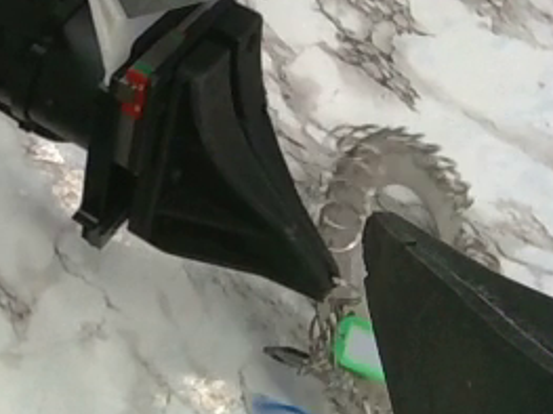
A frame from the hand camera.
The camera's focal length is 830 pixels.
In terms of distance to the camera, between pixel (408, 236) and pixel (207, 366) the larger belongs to pixel (207, 366).
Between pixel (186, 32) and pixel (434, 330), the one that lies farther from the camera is pixel (186, 32).
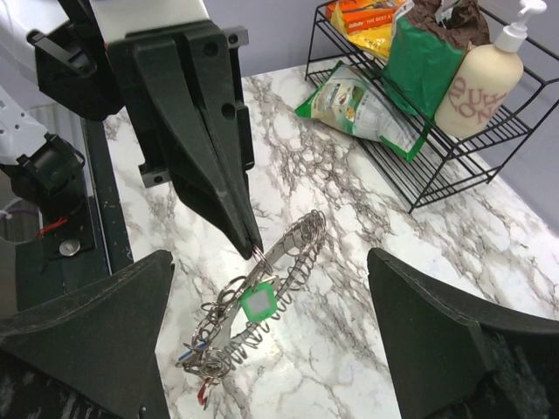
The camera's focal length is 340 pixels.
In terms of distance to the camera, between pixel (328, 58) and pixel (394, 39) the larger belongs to pixel (328, 58).
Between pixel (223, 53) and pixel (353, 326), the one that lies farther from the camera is pixel (353, 326).
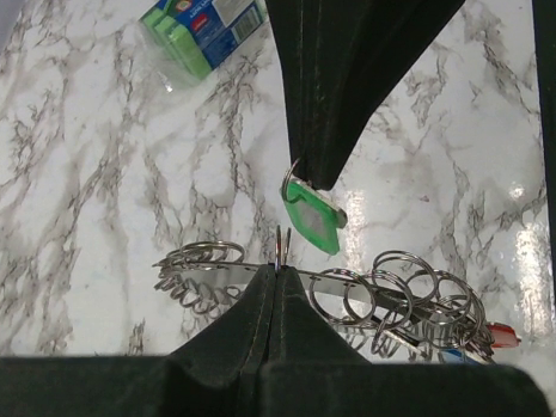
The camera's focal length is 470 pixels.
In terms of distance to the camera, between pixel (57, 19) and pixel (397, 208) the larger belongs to pixel (57, 19).
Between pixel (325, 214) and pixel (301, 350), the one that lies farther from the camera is pixel (325, 214).
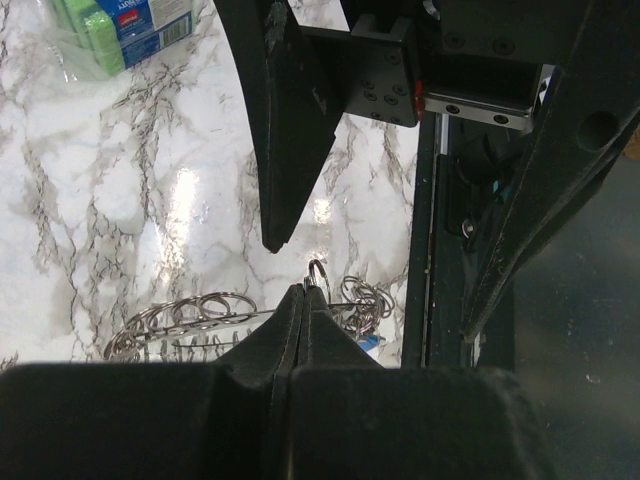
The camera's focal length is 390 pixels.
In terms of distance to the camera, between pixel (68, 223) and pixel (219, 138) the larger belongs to pixel (219, 138).
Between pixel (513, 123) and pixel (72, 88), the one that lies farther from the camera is pixel (72, 88).
